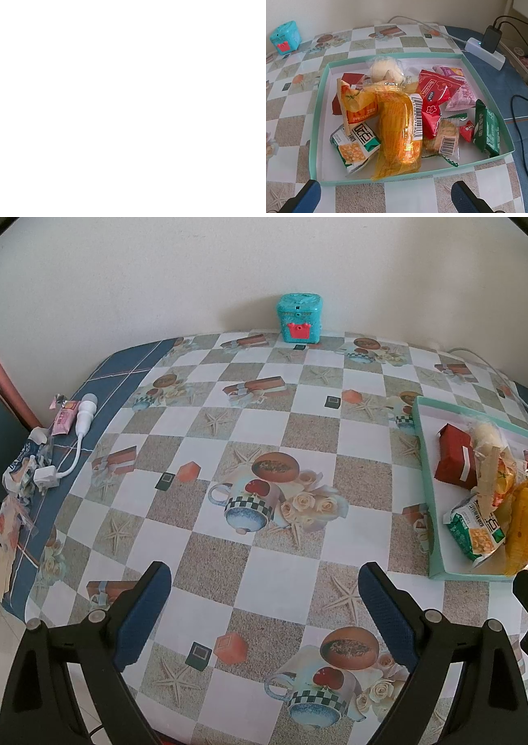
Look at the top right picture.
Give me the range from the camera to the long orange packet at column 398, row 131.
Estimated at 15.6 cm.

Estimate depth: the dark green packet at column 486, row 128.
Looks like 19.2 cm.

What distance separates the black charger at column 488, row 47 from the camera?
Looks like 34.5 cm.

Is the gap between the camera and the point at column 505, row 94 smaller than 20 cm? (yes/no)
No

Which is farther out, the green-white cracker packet at column 356, row 149 or the mint-green tray at column 316, row 118?
The mint-green tray is more distant.

Which sits closer to the camera, the point at column 370, row 49 or the point at column 400, row 114, in this frame?
The point at column 400, row 114.

